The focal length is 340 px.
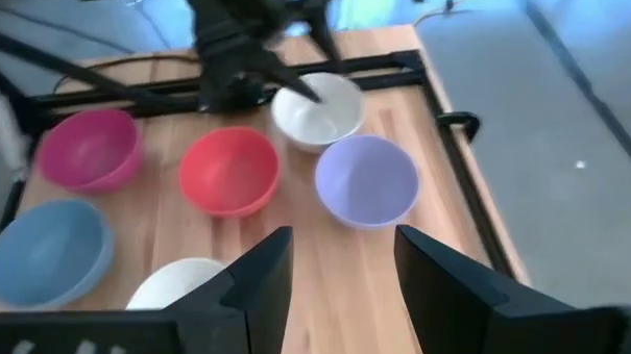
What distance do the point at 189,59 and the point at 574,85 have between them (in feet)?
6.83

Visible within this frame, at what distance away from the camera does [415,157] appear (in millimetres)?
595

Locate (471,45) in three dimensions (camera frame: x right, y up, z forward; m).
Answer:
(0.961, 0.811, 2.080)

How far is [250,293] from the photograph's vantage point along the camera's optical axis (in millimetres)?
64

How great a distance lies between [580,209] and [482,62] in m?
0.98

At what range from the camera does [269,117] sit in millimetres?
648

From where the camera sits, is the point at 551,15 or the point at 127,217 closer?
the point at 127,217

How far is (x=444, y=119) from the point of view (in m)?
0.60

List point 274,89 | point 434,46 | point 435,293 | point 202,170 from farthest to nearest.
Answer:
1. point 434,46
2. point 274,89
3. point 202,170
4. point 435,293

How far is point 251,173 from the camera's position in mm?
566

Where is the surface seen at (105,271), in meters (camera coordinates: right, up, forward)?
(-0.292, -0.131, 0.465)

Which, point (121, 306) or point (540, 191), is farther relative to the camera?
point (540, 191)

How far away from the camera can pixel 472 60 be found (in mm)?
2002

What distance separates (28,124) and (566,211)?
1.86m

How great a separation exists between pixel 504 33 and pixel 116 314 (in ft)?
8.47

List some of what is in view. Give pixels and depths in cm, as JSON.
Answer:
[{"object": "lavender bowl", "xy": [367, 181], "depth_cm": 54.9}, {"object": "white bowl", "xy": [315, 111], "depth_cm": 63.0}]

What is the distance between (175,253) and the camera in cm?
51.4

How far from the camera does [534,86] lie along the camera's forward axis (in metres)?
1.88
